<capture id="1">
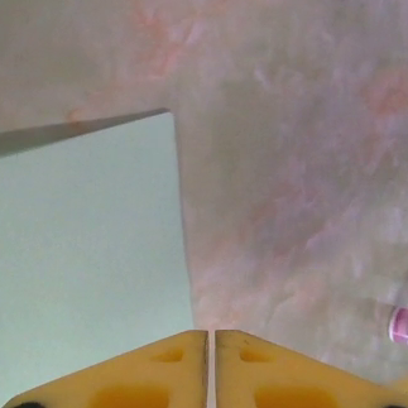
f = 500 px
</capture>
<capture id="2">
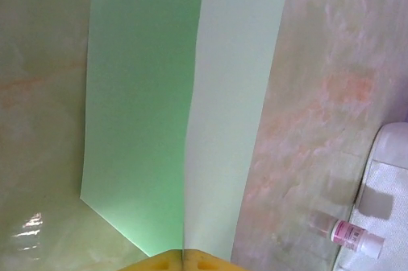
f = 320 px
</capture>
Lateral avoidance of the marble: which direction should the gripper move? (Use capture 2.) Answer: left
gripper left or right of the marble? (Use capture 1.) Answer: left
